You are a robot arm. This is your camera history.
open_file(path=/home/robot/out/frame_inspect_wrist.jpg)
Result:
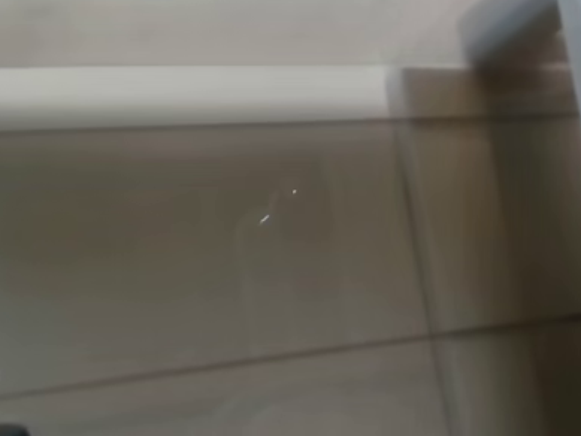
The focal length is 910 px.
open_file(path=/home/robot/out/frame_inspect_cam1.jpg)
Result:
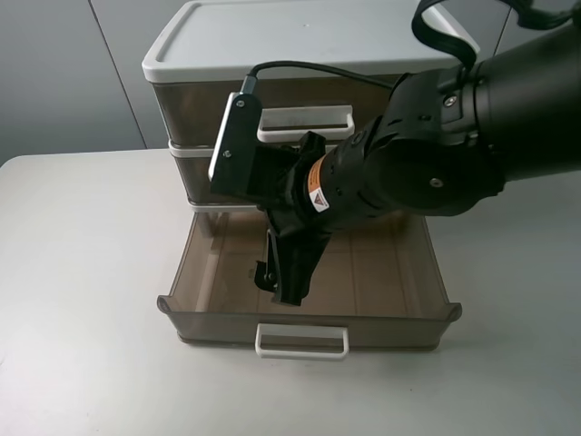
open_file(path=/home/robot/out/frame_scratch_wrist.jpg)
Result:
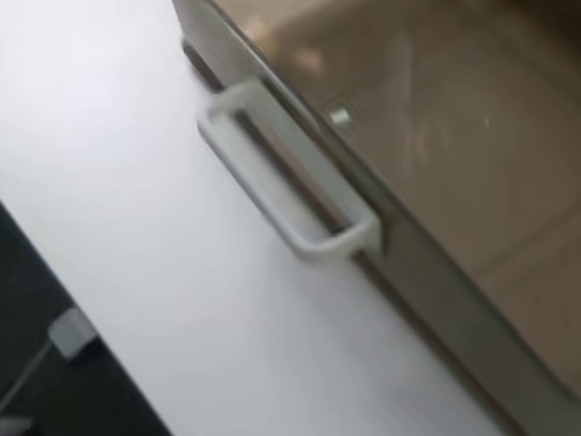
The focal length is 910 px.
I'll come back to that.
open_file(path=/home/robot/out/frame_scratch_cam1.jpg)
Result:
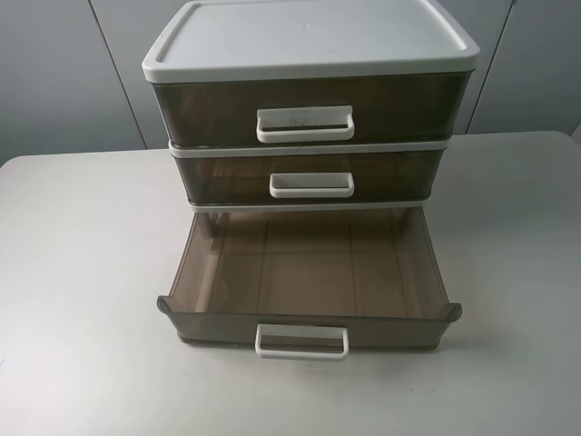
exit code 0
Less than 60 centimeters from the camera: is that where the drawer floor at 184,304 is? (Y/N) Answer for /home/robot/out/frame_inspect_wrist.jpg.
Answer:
Y
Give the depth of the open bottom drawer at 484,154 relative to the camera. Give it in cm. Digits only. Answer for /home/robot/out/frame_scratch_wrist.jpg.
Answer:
44.9
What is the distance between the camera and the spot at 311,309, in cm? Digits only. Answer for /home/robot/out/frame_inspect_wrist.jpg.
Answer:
26.2
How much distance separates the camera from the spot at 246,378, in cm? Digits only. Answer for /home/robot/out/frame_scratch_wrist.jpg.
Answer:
40.1
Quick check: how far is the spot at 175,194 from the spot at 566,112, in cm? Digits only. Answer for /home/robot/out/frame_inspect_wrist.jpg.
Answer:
13.3
